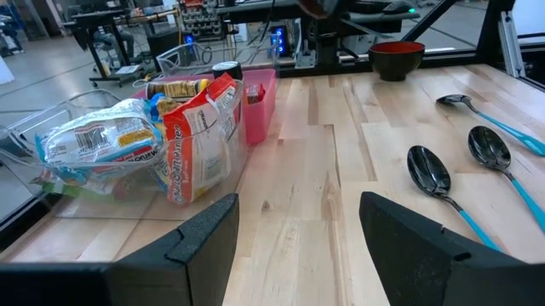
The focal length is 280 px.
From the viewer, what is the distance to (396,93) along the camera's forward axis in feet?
1.771

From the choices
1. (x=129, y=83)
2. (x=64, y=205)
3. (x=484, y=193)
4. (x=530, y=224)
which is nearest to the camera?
(x=530, y=224)

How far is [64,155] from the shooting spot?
288 mm

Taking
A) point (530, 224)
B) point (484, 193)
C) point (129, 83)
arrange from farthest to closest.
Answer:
point (129, 83)
point (484, 193)
point (530, 224)

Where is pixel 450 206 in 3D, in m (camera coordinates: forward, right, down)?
(0.277, 0.179, 0.052)

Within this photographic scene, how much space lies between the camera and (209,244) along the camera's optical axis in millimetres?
72

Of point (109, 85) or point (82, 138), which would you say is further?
point (109, 85)

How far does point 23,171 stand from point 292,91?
470mm

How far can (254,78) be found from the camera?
1.837ft

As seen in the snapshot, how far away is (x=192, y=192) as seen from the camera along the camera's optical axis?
300mm

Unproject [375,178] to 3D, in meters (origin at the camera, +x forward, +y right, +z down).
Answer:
(0.328, 0.120, 0.028)

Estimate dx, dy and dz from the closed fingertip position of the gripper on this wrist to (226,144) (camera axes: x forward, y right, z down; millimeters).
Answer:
(189, -62, -31)

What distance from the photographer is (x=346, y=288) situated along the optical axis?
0.217 m

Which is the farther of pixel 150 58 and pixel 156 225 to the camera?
pixel 150 58

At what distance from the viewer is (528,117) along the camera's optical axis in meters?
0.413

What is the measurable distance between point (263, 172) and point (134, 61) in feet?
12.172

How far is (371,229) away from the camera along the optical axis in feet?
0.311

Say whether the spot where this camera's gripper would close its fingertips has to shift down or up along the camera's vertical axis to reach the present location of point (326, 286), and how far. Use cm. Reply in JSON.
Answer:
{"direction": "down", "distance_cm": 8.7}

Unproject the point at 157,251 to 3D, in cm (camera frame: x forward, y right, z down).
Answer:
(6.3, -2.7, 2.2)

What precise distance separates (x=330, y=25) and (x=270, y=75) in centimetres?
21.2

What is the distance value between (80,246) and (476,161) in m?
0.463

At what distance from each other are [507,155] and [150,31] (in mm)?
3343

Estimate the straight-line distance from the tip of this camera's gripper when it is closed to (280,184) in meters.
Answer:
0.229

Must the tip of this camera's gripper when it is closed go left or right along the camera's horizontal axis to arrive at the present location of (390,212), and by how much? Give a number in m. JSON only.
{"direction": "right", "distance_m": 0.025}

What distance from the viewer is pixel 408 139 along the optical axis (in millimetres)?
395

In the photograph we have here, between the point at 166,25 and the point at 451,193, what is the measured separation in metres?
3.650

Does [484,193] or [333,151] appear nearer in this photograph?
[484,193]
